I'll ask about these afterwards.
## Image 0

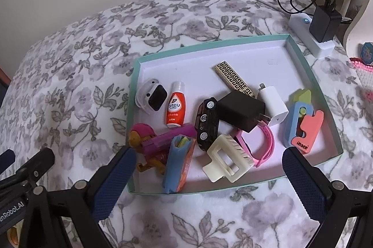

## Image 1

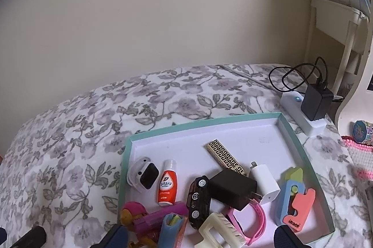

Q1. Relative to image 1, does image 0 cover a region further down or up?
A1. down

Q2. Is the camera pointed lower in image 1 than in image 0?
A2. no

